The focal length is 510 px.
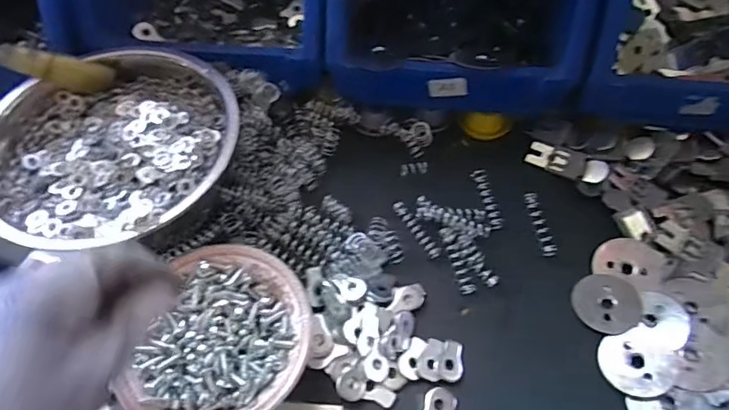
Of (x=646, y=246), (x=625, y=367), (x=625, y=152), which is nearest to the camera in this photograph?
(x=625, y=367)

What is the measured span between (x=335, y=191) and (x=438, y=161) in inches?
3.69

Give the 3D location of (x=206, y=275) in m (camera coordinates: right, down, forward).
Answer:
(-0.106, 0.048, 0.344)

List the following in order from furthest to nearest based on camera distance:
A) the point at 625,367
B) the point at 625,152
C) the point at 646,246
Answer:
the point at 625,152, the point at 646,246, the point at 625,367

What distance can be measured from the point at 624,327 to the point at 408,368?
0.16m

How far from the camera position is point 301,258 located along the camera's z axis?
38.8 cm

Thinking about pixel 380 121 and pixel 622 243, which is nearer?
pixel 622 243

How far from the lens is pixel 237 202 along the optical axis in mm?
403

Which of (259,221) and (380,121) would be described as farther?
(380,121)

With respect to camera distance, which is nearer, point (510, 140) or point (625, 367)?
point (625, 367)

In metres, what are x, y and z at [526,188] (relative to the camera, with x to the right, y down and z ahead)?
(0.134, -0.013, 0.422)

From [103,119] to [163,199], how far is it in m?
0.10

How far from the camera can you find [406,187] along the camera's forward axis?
0.44 metres

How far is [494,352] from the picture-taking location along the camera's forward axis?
1.177 feet

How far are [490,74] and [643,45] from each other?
0.477 ft

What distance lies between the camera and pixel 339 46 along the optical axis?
403 mm

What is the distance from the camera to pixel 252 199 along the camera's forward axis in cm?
40.6

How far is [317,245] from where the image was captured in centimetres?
39.3

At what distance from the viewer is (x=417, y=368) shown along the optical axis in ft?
1.14

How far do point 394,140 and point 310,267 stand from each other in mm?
138

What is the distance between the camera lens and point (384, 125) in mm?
450

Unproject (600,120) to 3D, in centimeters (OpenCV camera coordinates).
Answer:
(19.5, -7.0, 42.4)

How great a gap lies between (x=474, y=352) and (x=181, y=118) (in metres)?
0.28
